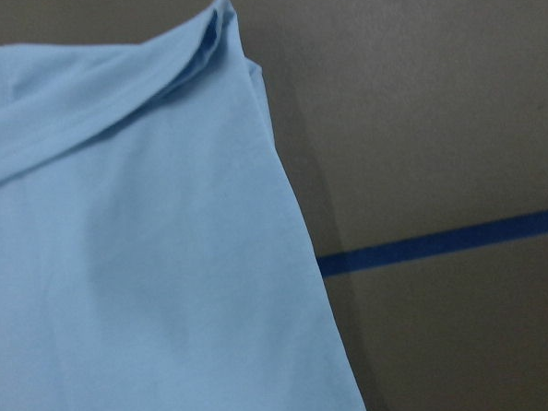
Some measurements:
[INFO] distance camera to the point at 547,133: 19.1cm
[INFO] the point at 185,158 / the point at 416,13 distance: 13.7cm
[INFO] the point at 346,88 z-depth: 21.3cm
[INFO] sensor-to-point at 185,158 distance: 21.6cm
[INFO] depth at the point at 113,64: 23.2cm
[INFO] d(the point at 547,133, the point at 299,182): 11.5cm
[INFO] camera range to the point at 299,182: 21.1cm
